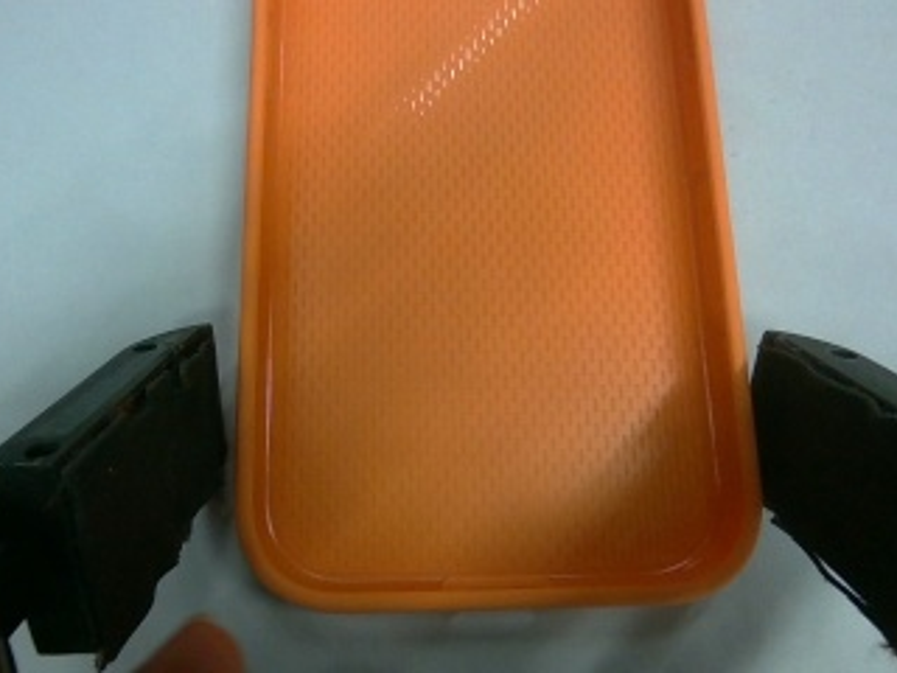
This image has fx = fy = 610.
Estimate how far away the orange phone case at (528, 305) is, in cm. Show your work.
Actual size ≈ 7.2 cm
Edge pixels: (245, 305), (738, 305)
Size in pixels = 738 − 245 = 493 px
Distance = focal length × actual size / size in pixels = 610 × 7.2 / 493 = 8.9 cm
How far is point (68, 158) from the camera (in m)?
0.11
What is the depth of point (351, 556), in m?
0.09
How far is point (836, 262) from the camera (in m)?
0.10
